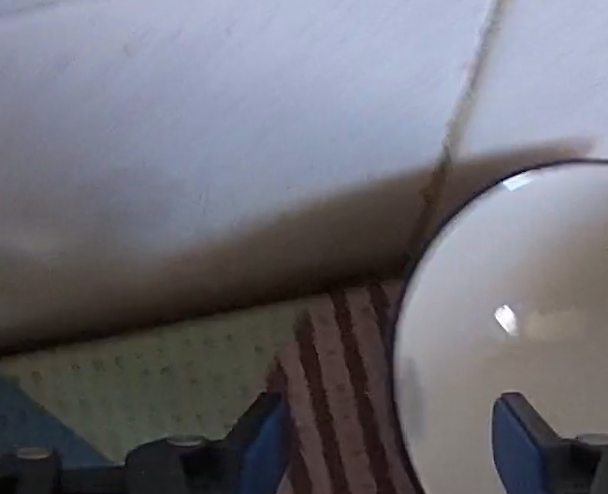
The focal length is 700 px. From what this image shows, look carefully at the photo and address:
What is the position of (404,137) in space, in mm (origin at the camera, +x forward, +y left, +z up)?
(164, -24, 26)

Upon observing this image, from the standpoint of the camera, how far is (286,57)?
0.130 meters

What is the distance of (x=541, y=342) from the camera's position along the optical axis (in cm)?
17.7

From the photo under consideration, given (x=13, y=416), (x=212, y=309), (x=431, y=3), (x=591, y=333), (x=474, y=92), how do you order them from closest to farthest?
(x=431, y=3)
(x=474, y=92)
(x=591, y=333)
(x=13, y=416)
(x=212, y=309)

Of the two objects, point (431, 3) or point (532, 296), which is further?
point (532, 296)

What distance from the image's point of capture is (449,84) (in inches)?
5.88

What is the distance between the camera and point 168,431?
197 mm

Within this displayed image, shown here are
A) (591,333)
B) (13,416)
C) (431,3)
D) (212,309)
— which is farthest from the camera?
(212,309)

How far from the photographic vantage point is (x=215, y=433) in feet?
0.650

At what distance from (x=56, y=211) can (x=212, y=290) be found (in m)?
0.066

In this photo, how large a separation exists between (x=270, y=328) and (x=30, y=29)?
0.123m

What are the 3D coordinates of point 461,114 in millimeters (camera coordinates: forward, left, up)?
(161, -37, 31)

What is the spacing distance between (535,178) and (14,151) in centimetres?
12.5

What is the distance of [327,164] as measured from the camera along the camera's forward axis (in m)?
0.167

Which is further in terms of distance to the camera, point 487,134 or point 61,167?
point 487,134

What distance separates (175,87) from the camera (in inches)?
5.13

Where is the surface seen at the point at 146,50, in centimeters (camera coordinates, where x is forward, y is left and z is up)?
(12.0, 2.9, 3.5)

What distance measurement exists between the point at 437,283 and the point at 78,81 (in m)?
0.095

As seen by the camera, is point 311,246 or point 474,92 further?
point 311,246

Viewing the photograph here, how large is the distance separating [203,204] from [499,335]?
0.082 meters

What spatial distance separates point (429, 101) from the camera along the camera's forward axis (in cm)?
15.4

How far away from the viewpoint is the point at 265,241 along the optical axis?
195 millimetres

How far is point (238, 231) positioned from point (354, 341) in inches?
2.01
